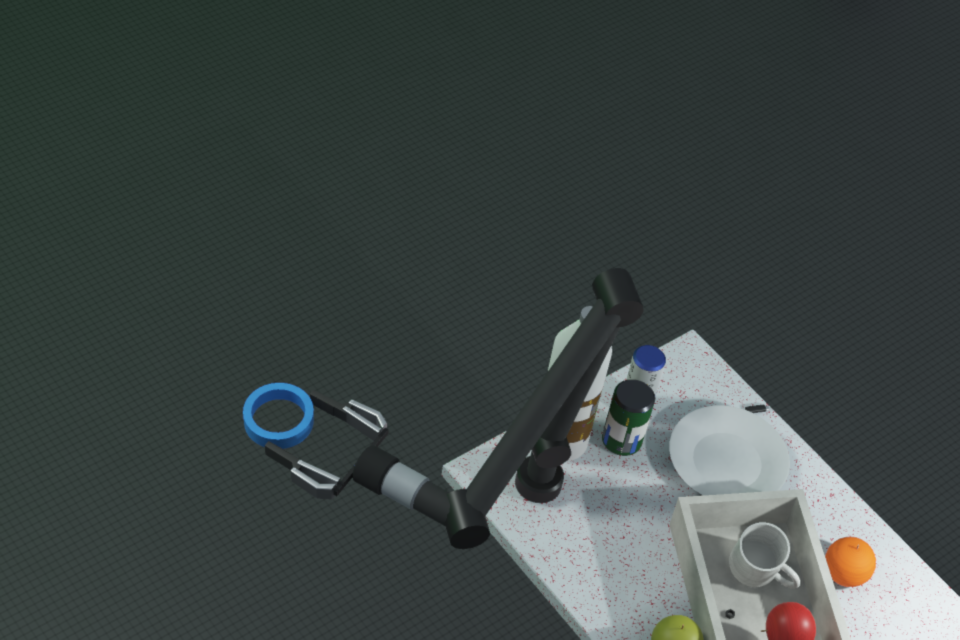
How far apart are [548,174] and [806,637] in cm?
184.8

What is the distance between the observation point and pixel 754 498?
282.5 centimetres

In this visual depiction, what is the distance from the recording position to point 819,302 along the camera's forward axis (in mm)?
4125

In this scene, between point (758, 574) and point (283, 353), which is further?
point (283, 353)

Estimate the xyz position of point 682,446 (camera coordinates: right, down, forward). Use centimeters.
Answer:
(32.4, 20.3, 295.3)

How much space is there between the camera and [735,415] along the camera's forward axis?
3.000 m

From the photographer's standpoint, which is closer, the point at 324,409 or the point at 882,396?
the point at 324,409

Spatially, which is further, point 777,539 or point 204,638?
point 204,638

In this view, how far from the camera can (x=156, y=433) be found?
3.693 meters

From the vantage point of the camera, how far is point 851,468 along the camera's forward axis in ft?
12.574

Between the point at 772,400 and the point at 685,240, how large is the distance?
47.4 centimetres

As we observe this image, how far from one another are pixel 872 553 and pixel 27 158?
221.6 cm

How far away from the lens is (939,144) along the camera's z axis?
4509mm

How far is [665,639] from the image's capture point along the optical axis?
266.1 cm

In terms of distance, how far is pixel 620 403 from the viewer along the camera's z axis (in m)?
2.857

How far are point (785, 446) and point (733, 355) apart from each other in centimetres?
104.1

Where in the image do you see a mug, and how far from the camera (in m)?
(762, 557), 2.822 m

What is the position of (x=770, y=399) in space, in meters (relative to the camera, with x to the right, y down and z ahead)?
(0.619, 0.169, 3.928)

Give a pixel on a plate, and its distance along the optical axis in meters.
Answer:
[728,452], 2.966 meters
